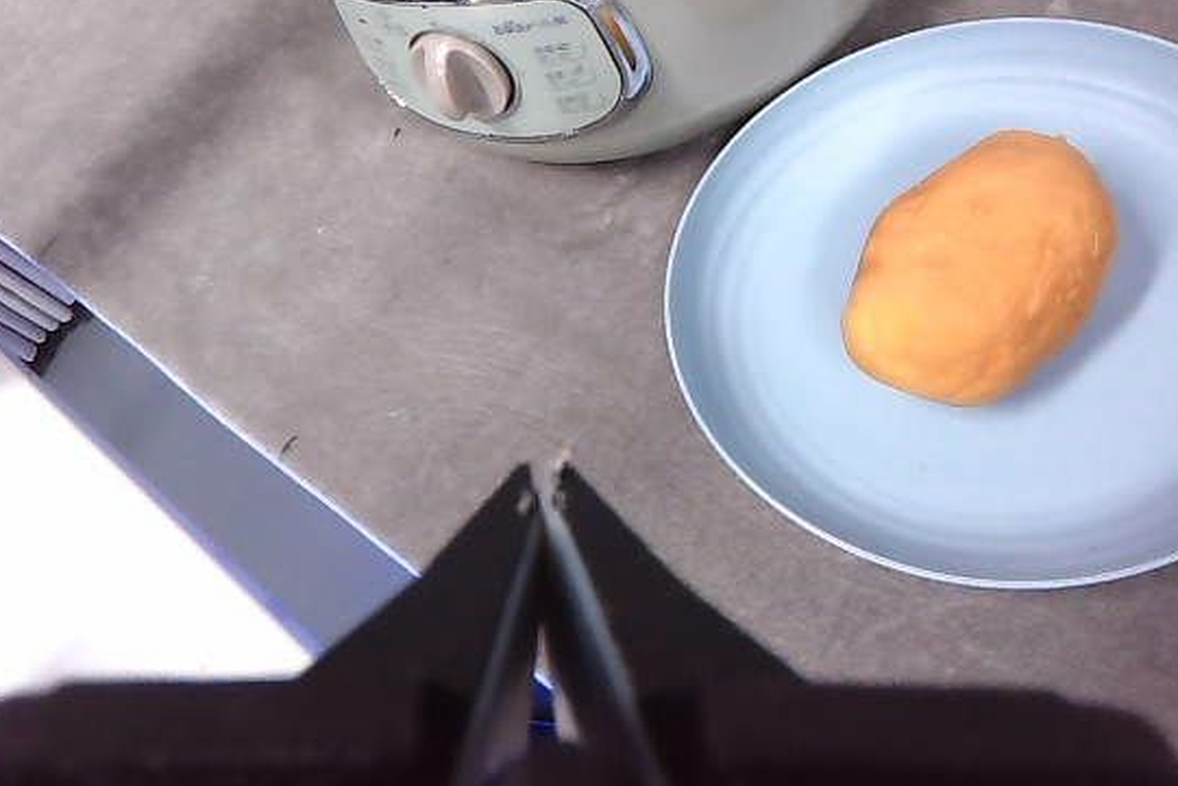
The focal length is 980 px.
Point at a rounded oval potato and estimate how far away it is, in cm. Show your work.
Pixel: (985, 264)
Endpoints: (869, 371), (1093, 170)
Size in the image = √((1093 − 869)² + (371 − 170)²) = 301 px
Physical size ≈ 8.6 cm
Depth = focal length × physical size / size in the image = 980 × 8.6 / 301 = 28.0 cm
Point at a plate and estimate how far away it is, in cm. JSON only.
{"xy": [1085, 477], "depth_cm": 28.7}
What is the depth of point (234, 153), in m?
0.511
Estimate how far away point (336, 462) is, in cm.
39.2
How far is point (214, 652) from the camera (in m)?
0.371
